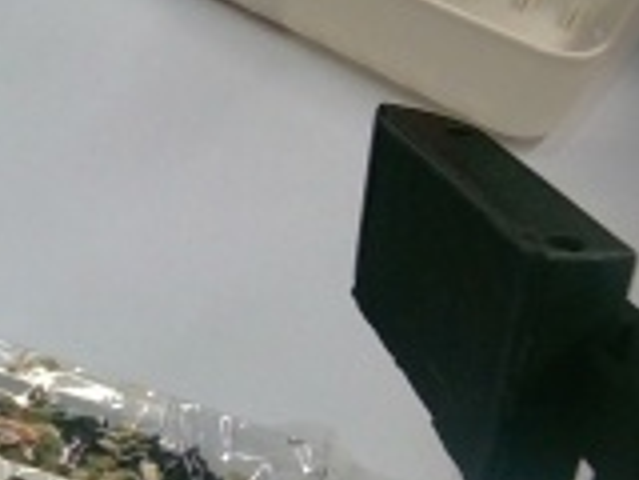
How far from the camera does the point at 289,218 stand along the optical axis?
0.339 meters

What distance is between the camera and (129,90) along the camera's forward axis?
1.230 feet

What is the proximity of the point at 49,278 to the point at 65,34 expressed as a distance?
15.9 centimetres

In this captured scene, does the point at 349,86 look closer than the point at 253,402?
No

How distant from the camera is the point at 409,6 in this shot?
385mm

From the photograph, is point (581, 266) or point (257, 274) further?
point (257, 274)

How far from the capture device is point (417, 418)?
0.938ft

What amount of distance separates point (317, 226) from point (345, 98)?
0.091 m

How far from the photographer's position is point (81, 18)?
407 millimetres

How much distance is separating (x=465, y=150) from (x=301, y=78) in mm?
316

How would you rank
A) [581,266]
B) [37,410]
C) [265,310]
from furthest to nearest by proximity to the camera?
[265,310] > [37,410] > [581,266]

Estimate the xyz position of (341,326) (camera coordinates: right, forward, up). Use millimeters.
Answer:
(6, 305, -29)

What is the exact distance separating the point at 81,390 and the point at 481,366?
0.178 m

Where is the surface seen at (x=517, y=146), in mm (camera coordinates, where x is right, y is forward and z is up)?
(84, 412, 42)

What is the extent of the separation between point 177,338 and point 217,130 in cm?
11.8

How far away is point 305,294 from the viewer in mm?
312

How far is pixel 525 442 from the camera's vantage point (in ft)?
0.302

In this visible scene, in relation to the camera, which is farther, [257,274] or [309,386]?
[257,274]

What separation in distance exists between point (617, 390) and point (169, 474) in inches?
6.75

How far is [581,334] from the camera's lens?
88 mm

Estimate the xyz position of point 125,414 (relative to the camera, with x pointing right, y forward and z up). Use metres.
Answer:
(-0.055, 0.245, -0.050)

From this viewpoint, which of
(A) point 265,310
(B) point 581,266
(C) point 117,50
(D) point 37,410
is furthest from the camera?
(C) point 117,50

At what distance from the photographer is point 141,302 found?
288 mm
